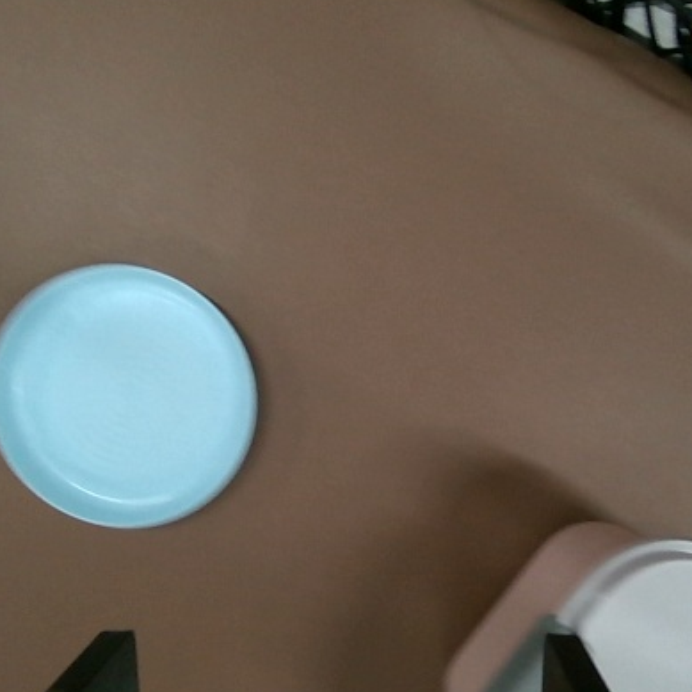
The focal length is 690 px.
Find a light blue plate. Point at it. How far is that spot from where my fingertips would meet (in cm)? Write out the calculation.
Where the fingertips would meet: pixel (339, 672), depth ≈ 16.4 cm
Light blue plate: pixel (121, 404), depth ≈ 49.6 cm
Ahead = object depth - fingertip depth = 49.6 - 16.4 = 33.2 cm
Right of the fingertips ≈ -17.8 cm
Down from the fingertips ≈ -6.7 cm
Distance = √(ahead² + right² + down²) = √(33.2² + (-17.8)² + (-6.7)²) = 38.3 cm
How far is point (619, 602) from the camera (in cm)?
37.7
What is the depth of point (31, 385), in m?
0.490
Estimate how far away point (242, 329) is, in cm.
50.2
